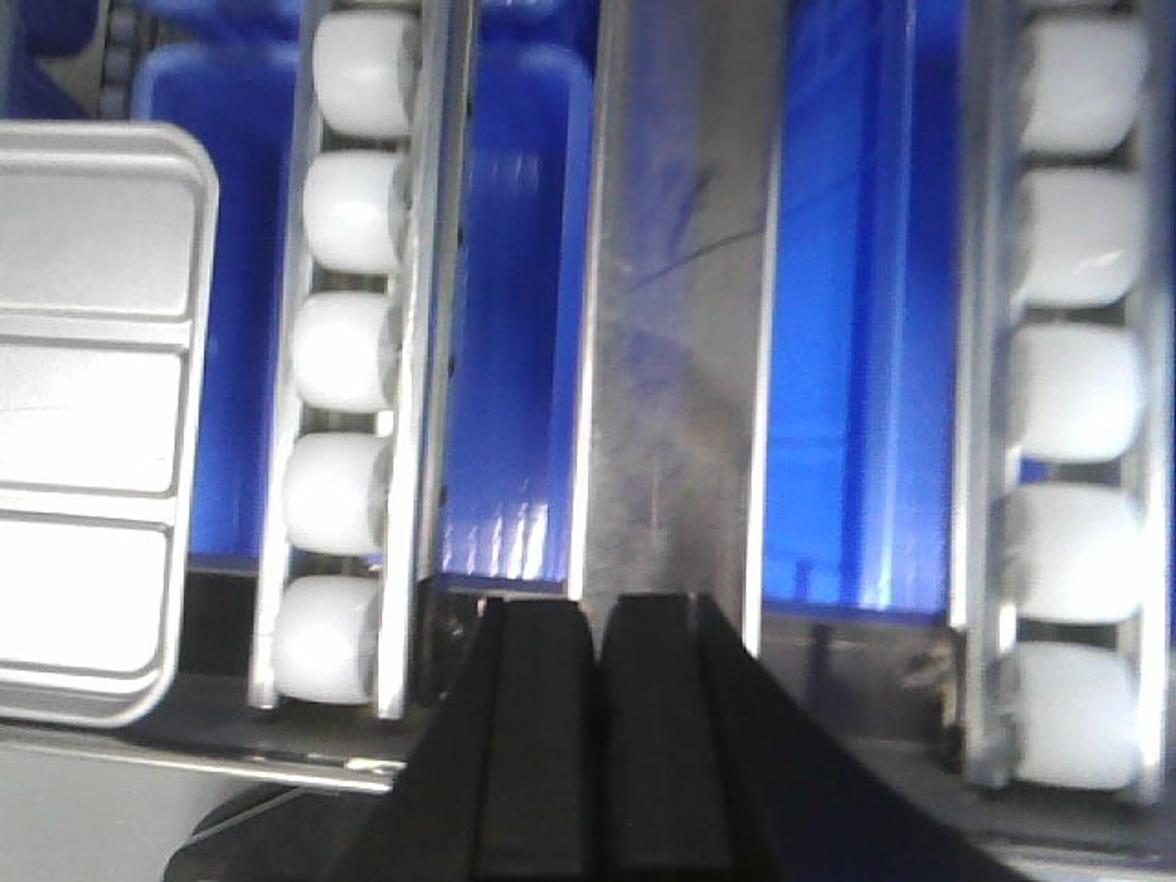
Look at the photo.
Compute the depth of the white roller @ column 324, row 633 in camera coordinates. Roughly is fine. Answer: Around 22cm.
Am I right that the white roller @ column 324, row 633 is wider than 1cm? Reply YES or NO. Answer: YES.
